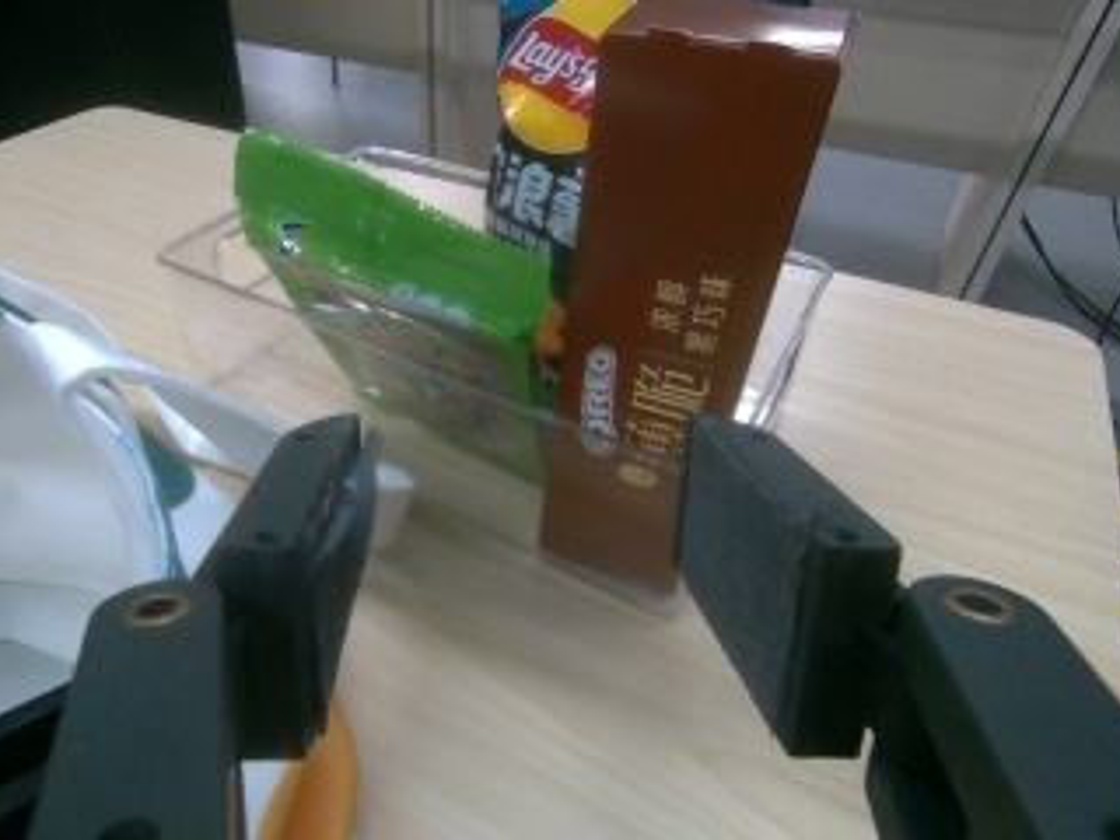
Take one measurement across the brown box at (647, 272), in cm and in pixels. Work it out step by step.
Real size ≈ 5.3 cm
Opposite edges: (573, 249), (767, 309)
Apparent size = √((767 - 573)² + (309 - 249)²) = 203 px
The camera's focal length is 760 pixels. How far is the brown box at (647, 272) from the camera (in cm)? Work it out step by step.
Depth = focal length · real size / apparent size = 760 · 5.3 / 203 = 19.8 cm
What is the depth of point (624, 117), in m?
0.182
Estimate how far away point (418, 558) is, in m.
0.304
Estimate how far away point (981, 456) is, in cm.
34.9
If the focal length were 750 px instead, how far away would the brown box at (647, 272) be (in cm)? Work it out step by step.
Depth = focal length · real size / apparent size = 750 · 5.3 / 203 = 19.6 cm
